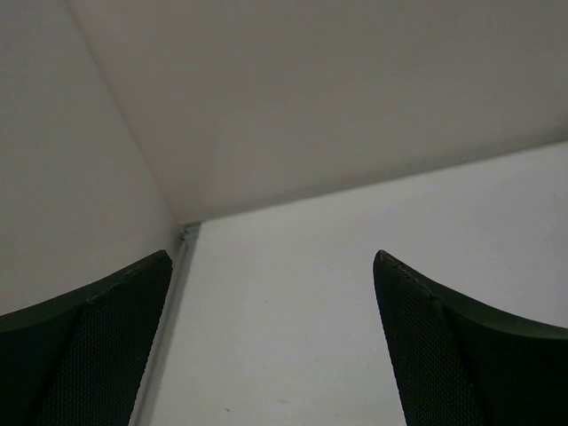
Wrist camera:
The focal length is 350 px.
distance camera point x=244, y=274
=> Approx. 63.4 cm.
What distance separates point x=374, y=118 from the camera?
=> Approx. 71.9 cm.
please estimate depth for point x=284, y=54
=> Approx. 63.7 cm.
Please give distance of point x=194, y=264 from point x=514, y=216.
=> Approx. 58.9 cm.
